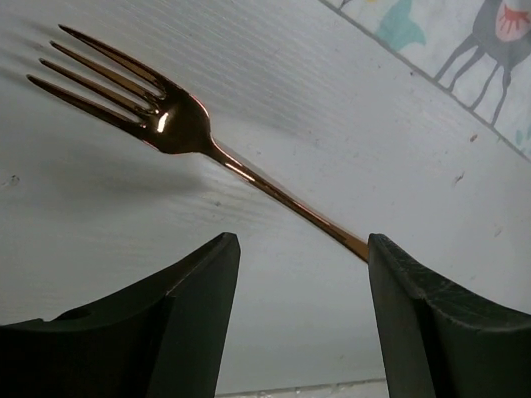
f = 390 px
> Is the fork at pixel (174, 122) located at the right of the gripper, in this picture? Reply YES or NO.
NO
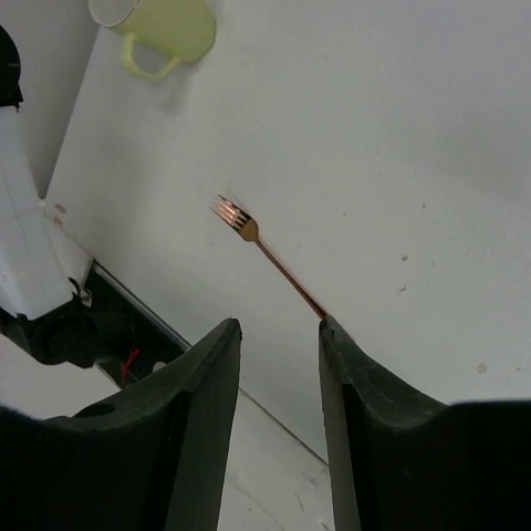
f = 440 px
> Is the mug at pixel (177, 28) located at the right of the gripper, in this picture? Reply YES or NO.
NO
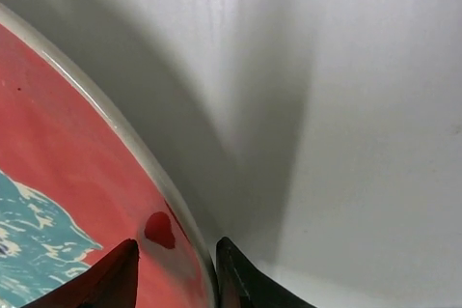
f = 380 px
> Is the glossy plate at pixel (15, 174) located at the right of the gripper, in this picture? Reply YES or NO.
NO
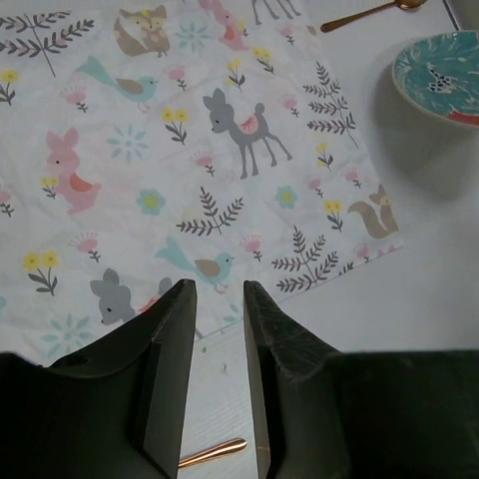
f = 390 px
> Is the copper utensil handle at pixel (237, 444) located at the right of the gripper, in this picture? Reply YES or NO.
YES
